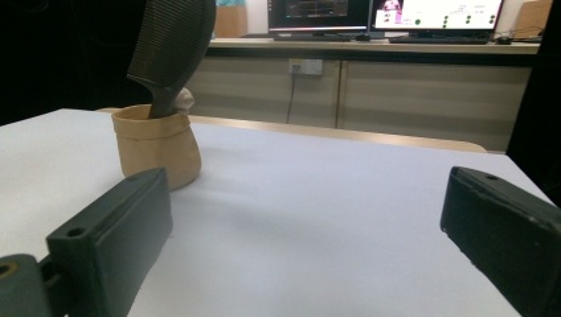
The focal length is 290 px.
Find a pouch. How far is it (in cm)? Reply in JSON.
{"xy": [156, 144], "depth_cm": 28.0}
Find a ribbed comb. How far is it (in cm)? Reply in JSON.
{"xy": [173, 45], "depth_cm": 23.6}
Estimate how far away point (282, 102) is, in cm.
160.2
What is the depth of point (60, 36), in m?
1.099
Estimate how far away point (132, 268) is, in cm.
6.8
